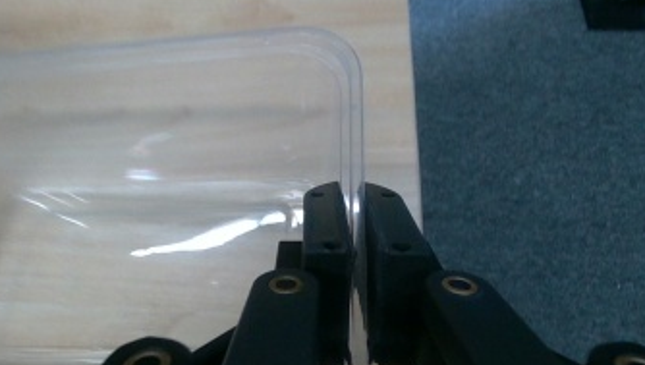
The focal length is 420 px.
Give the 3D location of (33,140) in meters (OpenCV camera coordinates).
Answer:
(-0.141, -0.021, 0.199)

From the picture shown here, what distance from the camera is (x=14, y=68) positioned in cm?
22.1

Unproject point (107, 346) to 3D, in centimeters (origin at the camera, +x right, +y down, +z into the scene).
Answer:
(-8.2, 6.2, 15.3)

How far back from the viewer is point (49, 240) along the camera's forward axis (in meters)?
0.17

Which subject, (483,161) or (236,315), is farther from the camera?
(483,161)

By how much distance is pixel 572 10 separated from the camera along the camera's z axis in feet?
3.59

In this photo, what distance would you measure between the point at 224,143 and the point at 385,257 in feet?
0.43

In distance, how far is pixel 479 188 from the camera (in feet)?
2.89

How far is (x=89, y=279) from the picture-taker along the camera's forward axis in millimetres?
166

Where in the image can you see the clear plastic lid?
[138, 209]

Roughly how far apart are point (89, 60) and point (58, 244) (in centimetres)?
10.4

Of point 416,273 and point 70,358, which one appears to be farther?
point 70,358

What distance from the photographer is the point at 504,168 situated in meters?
0.90

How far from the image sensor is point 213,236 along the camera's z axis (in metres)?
0.17

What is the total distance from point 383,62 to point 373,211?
137 mm

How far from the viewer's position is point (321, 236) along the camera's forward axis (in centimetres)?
8.5

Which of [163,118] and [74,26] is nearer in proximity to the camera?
[163,118]

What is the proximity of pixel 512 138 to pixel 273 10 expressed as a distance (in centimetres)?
82.2
